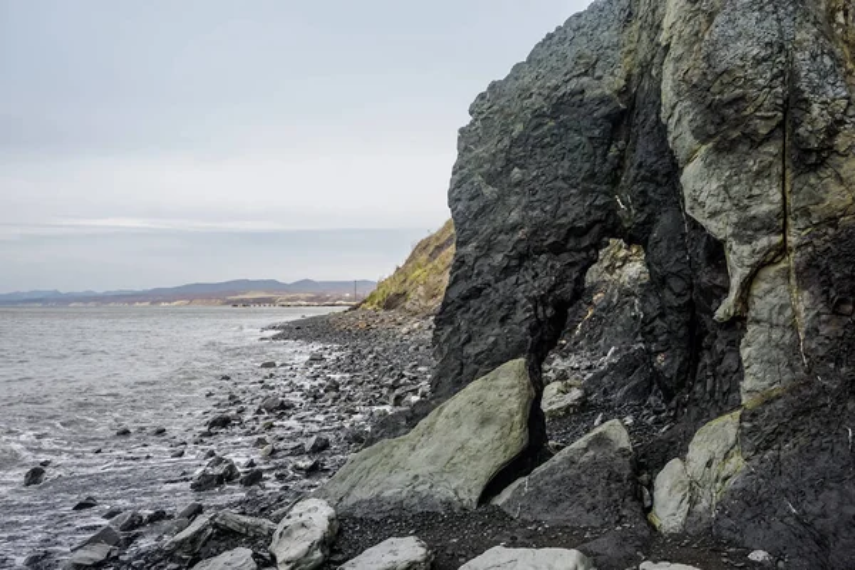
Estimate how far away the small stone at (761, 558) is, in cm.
619.1
